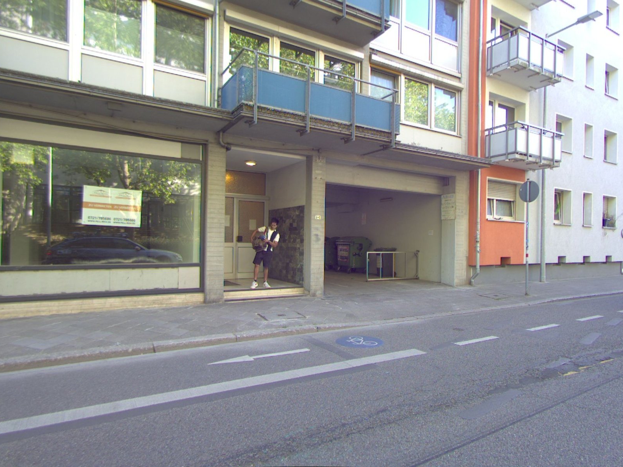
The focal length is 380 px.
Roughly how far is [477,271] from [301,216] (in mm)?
6804

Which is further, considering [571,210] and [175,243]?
[571,210]

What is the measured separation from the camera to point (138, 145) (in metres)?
7.54

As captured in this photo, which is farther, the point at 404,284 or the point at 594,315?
the point at 404,284

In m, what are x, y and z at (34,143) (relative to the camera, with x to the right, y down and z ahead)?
(-4.94, -1.55, 6.83)

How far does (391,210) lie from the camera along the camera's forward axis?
14780mm

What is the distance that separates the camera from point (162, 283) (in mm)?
7793

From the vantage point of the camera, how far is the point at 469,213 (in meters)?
12.3

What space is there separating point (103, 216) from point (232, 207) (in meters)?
4.14

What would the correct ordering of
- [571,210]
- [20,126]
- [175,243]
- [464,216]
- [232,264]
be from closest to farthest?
[20,126] < [175,243] < [232,264] < [464,216] < [571,210]

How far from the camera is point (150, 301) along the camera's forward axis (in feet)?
25.0

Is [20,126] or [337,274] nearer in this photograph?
[20,126]

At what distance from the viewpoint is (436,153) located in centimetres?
1040

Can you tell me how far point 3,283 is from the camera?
21.3ft

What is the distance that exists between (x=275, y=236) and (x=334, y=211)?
9.09 metres

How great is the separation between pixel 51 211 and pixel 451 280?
18188mm

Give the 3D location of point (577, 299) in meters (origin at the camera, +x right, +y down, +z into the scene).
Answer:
(7.08, 1.68, 10.22)

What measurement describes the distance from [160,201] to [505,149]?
36.2 feet

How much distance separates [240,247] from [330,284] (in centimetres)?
282

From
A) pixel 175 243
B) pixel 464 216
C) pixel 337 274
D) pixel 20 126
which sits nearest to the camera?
pixel 20 126

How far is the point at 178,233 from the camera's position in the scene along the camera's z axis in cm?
976

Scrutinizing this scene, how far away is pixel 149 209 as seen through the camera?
50.6ft

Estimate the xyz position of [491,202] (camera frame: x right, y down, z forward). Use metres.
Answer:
(6.25, -1.04, 13.38)
